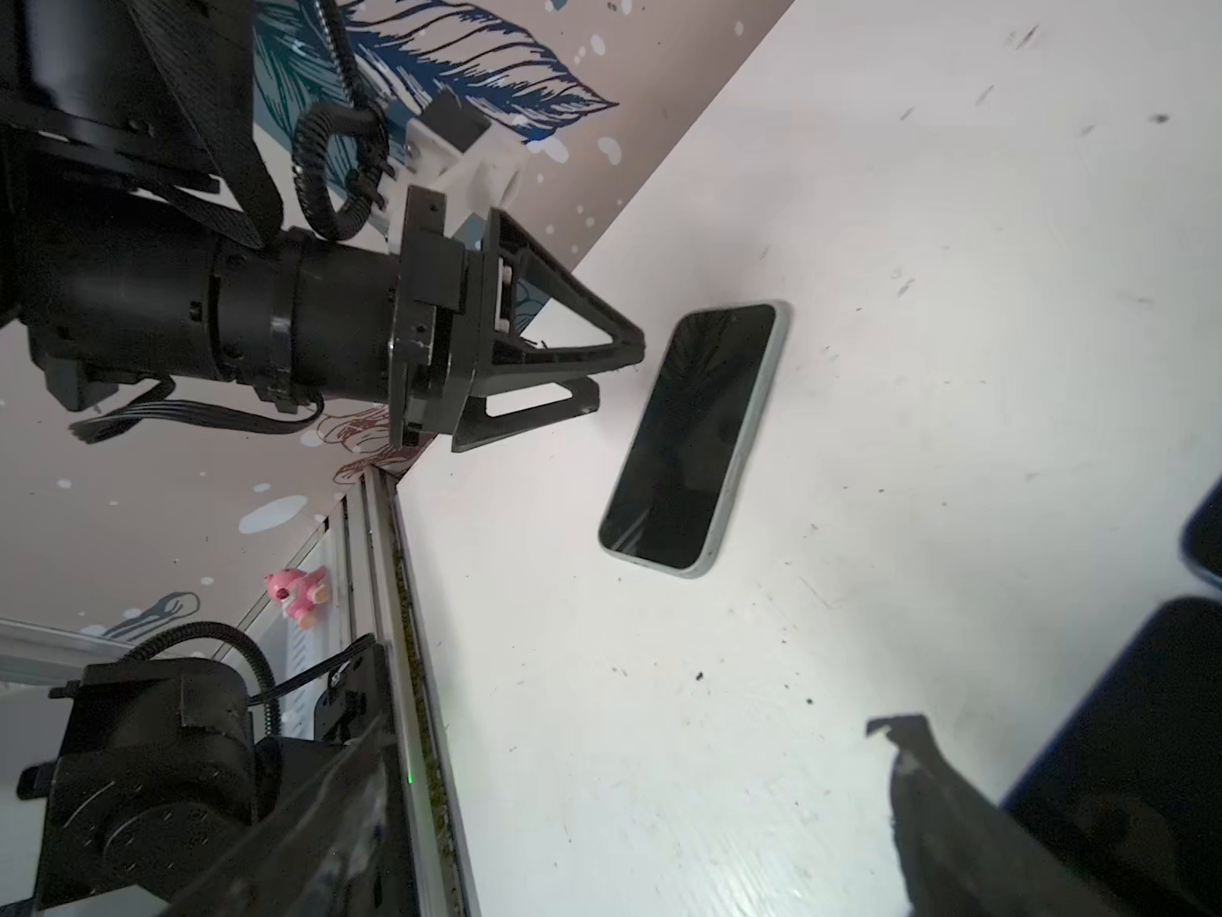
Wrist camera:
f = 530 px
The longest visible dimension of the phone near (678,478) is 0.151 metres.
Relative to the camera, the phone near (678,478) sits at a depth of 0.285 metres.
